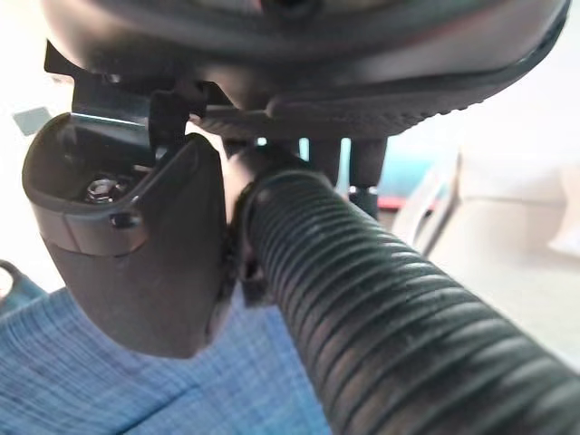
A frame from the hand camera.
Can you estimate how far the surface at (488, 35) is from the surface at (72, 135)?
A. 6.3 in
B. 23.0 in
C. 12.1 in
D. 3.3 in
D.
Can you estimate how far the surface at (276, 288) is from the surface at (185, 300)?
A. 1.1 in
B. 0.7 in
A.
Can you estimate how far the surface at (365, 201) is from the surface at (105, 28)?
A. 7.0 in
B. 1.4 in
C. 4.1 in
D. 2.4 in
C.
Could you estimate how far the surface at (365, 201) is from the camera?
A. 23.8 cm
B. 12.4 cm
B.
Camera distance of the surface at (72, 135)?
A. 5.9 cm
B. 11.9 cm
A.
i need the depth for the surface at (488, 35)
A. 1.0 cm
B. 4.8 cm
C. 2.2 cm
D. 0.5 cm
B.
